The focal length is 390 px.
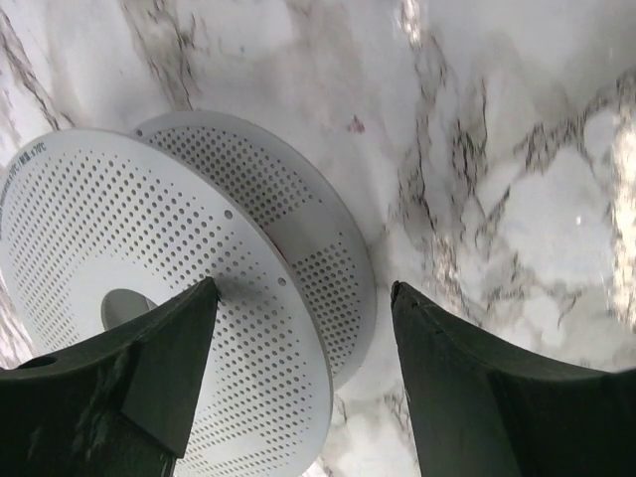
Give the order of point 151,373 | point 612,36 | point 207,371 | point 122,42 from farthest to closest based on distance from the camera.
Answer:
point 122,42 > point 207,371 > point 612,36 > point 151,373

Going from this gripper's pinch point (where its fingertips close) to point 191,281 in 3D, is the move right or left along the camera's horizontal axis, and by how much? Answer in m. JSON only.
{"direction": "left", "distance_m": 0.046}

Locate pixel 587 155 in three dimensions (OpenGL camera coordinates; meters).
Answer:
(0.100, 0.033, -0.144)

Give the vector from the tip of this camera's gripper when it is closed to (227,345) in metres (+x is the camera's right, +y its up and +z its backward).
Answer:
(-0.033, -0.024, -0.015)

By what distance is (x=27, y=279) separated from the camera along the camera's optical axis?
0.21 meters

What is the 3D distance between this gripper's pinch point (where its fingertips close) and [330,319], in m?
0.07

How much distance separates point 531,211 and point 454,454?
113 mm

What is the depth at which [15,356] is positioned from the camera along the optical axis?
0.41 m

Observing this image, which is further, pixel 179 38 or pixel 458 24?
pixel 179 38

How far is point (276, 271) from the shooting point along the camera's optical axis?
138 millimetres

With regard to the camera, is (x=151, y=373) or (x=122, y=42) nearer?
(x=151, y=373)

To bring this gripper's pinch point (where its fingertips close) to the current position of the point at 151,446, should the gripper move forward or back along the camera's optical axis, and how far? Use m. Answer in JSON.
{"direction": "back", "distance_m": 0.057}

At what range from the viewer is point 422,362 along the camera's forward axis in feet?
0.35

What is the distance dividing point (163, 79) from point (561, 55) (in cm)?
18.2

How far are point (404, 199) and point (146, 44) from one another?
154mm

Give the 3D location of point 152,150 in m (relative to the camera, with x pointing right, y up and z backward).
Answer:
(-0.060, 0.033, -0.137)

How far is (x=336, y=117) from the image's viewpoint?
0.576ft

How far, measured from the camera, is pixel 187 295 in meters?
0.13

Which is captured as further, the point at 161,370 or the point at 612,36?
the point at 612,36

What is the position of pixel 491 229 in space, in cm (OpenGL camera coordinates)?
(7.4, 0.6, -16.8)

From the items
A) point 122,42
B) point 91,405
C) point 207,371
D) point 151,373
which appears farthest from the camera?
point 122,42

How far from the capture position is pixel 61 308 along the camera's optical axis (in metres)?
0.21

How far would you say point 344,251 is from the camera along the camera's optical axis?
196 mm

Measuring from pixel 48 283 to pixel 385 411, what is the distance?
0.662 feet

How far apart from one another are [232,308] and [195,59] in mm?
126

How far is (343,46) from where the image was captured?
16.2 centimetres

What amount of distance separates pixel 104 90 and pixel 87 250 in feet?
0.34
